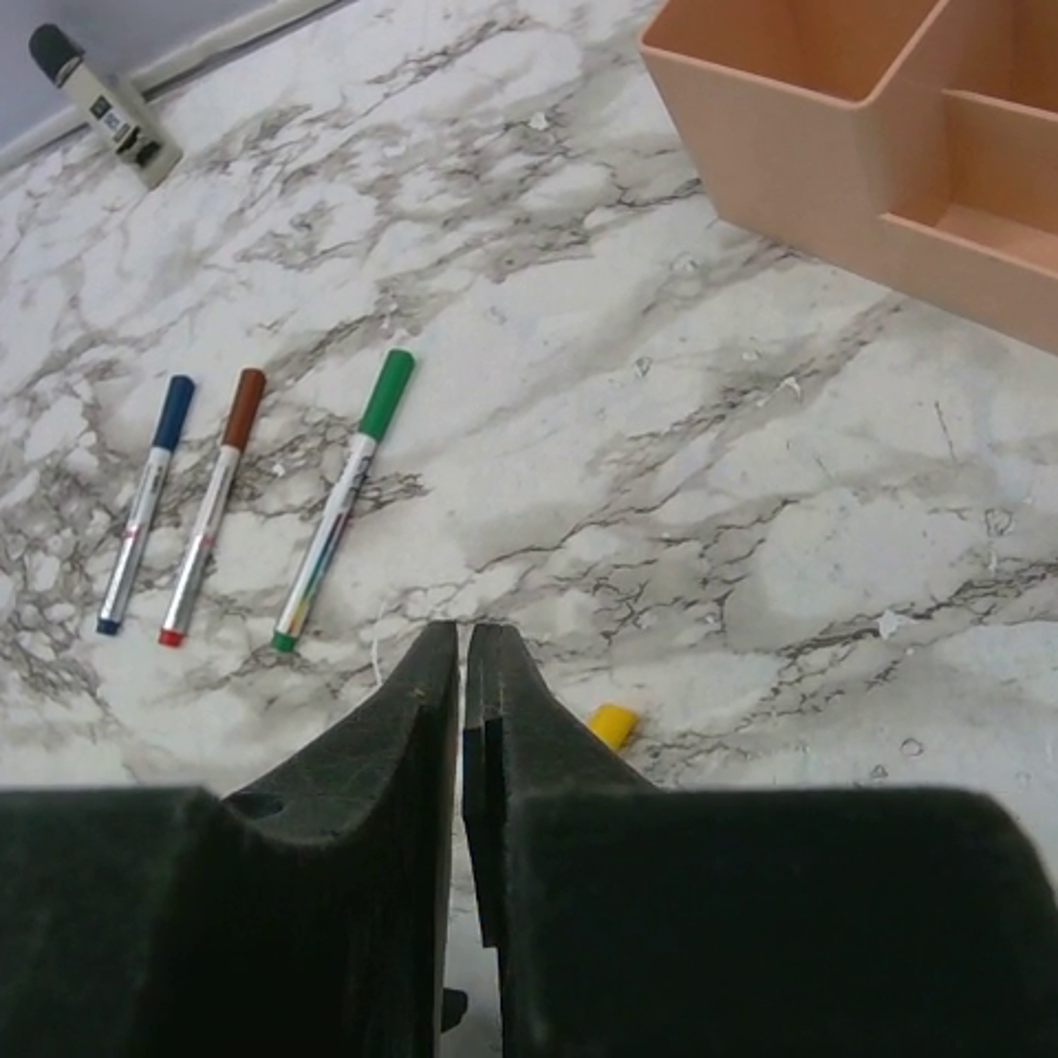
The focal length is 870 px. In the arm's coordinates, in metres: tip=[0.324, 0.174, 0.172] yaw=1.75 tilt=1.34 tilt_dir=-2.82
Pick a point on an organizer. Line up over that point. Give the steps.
Organizer: pixel (995, 159)
Going straight down, the gripper lands at: (727, 763)
Offset right in the image ~ 0.112 m
Offset up in the image ~ 0.156 m
Image right, in the arm's axes = (cos(yaw), sin(yaw)) = (cos(1.75), sin(1.75)) = (-0.178, 0.984)
Image up, in the arm's axes = (-sin(yaw), cos(yaw)) = (-0.984, -0.178)
Move = offset right * image right + offset up * image up = 0.112 * (-0.178, 0.984) + 0.156 * (-0.984, -0.178) = (-0.173, 0.082) m
New position = tip + move = (0.324, 0.174) + (-0.173, 0.082) = (0.151, 0.256) m
Distance to move = sqrt((-0.173)**2 + 0.082**2) = 0.191 m
Lined up before the move (within 0.02 m)? 0.191 >= 0.02, so no
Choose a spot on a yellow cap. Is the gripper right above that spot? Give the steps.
Yellow cap: pixel (613, 717)
Going straight down, the gripper lands at: (727, 763)
Offset right in the image ~ -0.034 m
Offset up in the image ~ 0.016 m
Image right, in the arm's axes = (cos(yaw), sin(yaw)) = (cos(1.75), sin(1.75)) = (-0.178, 0.984)
Image up, in the arm's axes = (-sin(yaw), cos(yaw)) = (-0.984, -0.178)
Move = offset right * image right + offset up * image up = -0.034 * (-0.178, 0.984) + 0.016 * (-0.984, -0.178) = (-0.010, -0.036) m
New position = tip + move = (0.324, 0.174) + (-0.010, -0.036) = (0.314, 0.138) m
Distance to move = sqrt((-0.010)**2 + (-0.036)**2) = 0.037 m
Lined up (within 0.02 m)? 0.037 >= 0.02, so no
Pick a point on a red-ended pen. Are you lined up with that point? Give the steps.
Red-ended pen: pixel (250, 384)
Going straight down, the gripper lands at: (727, 763)
Offset right in the image ~ -0.213 m
Offset up in the image ~ 0.200 m
Image right, in the arm's axes = (cos(yaw), sin(yaw)) = (cos(1.75), sin(1.75)) = (-0.178, 0.984)
Image up, in the arm's axes = (-sin(yaw), cos(yaw)) = (-0.984, -0.178)
Move = offset right * image right + offset up * image up = -0.213 * (-0.178, 0.984) + 0.200 * (-0.984, -0.178) = (-0.159, -0.245) m
New position = tip + move = (0.324, 0.174) + (-0.159, -0.245) = (0.165, -0.071) m
Distance to move = sqrt((-0.159)**2 + (-0.245)**2) = 0.292 m
Lined up (within 0.02 m)? 0.292 >= 0.02, so no
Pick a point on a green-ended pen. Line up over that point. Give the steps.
Green-ended pen: pixel (397, 369)
Going straight down, the gripper lands at: (727, 763)
Offset right in the image ~ -0.123 m
Offset up in the image ~ 0.180 m
Image right, in the arm's axes = (cos(yaw), sin(yaw)) = (cos(1.75), sin(1.75)) = (-0.178, 0.984)
Image up, in the arm's axes = (-sin(yaw), cos(yaw)) = (-0.984, -0.178)
Move = offset right * image right + offset up * image up = -0.123 * (-0.178, 0.984) + 0.180 * (-0.984, -0.178) = (-0.155, -0.153) m
New position = tip + move = (0.324, 0.174) + (-0.155, -0.153) = (0.169, 0.021) m
Distance to move = sqrt((-0.155)**2 + (-0.153)**2) = 0.218 m
Lined up before the move (within 0.02 m)? 0.218 >= 0.02, so no
